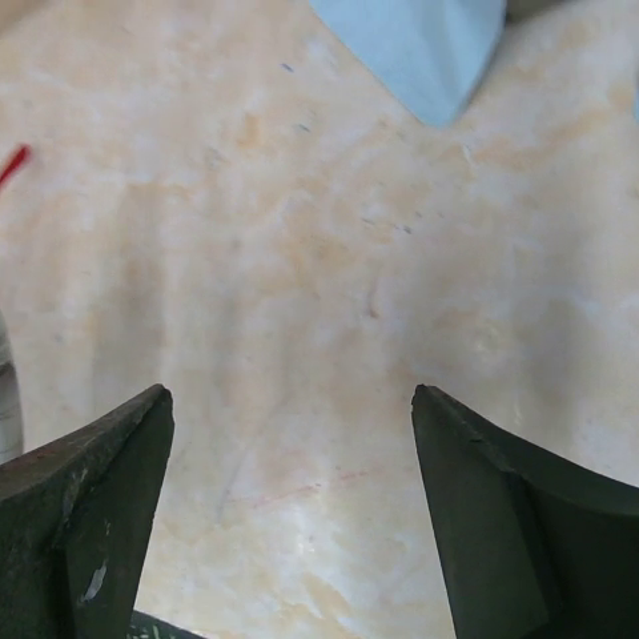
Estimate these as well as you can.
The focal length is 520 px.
(1) Check the distance from my fingertips to the light blue cloth square at (x=429, y=49). Roughly is fine.
Solution: Roughly 16 cm.
